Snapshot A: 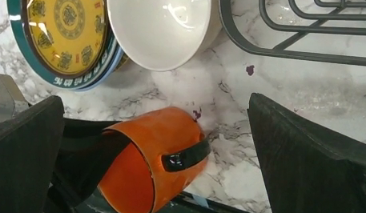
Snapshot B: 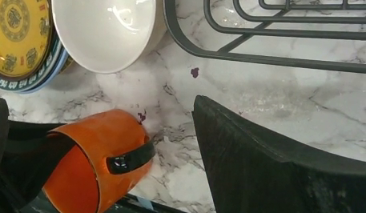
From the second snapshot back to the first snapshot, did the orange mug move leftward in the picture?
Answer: no
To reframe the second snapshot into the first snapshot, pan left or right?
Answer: left
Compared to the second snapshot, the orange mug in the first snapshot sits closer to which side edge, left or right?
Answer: right
